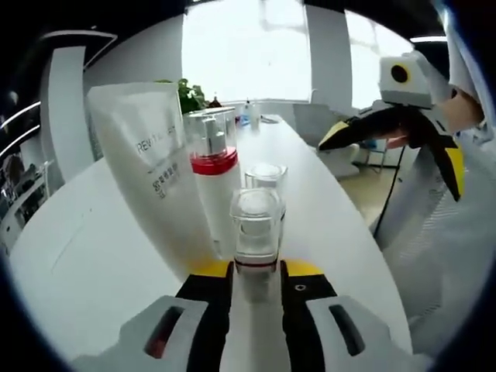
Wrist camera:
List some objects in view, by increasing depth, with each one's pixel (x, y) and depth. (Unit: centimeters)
- white squeeze tube: [139, 129], 5.0 cm
- green potted plant: [191, 99], 66.3 cm
- gray chair: [313, 121], 142.2 cm

